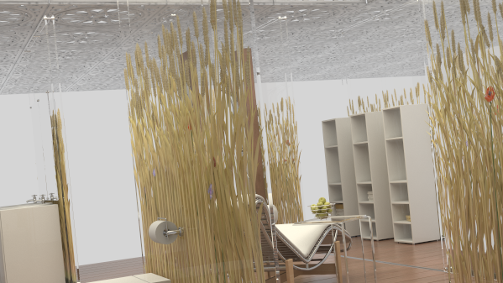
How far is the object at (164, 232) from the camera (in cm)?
372.6
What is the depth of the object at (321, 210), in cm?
542.2
